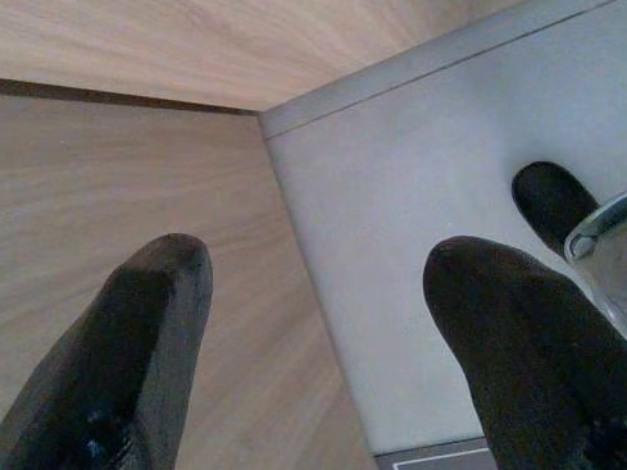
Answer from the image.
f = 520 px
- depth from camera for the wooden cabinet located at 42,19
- 24.8cm
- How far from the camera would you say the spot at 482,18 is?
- 60.7cm
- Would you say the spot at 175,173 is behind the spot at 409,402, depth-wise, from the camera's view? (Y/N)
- N
